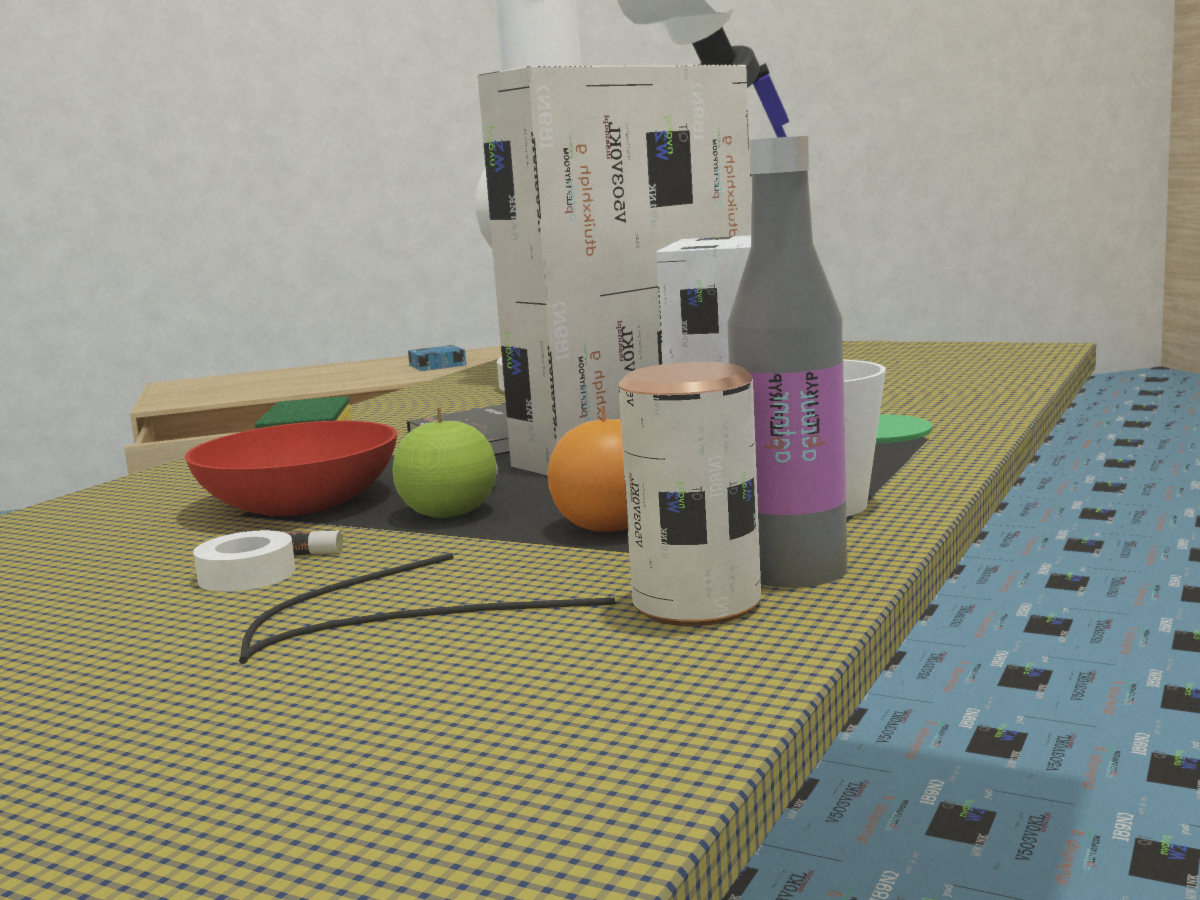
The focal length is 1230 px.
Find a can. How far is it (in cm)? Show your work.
Position in the image: (691, 491)
Opposite edges: (684, 363), (698, 625)
Size in the image = √((698 − 684)² + (625 − 363)²) = 262 px
Physical size ≈ 12.9 cm
Distance from the camera = focal length × physical size ÷ size in the image = 1230 × 12.9 ÷ 262 = 60.6 cm
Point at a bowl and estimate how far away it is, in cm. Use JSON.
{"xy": [296, 480], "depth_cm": 81.0}
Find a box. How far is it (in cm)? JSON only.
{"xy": [599, 223], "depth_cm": 89.4}
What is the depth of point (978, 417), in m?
1.01
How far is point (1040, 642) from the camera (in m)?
2.15
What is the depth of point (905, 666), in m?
2.08
